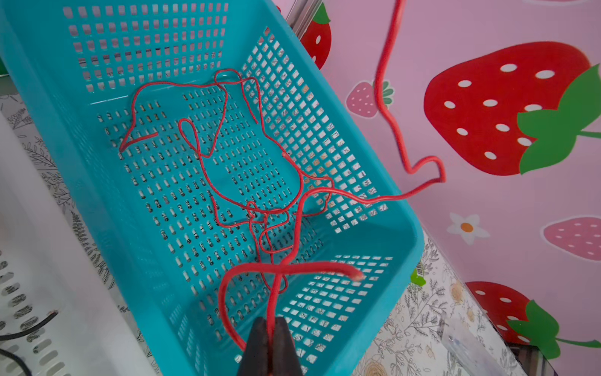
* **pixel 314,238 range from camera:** 0.34 m
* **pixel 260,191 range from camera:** 0.32 m
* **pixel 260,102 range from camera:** 0.35 m
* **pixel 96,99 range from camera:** 0.24 m
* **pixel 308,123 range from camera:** 0.31 m
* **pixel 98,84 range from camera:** 0.24 m
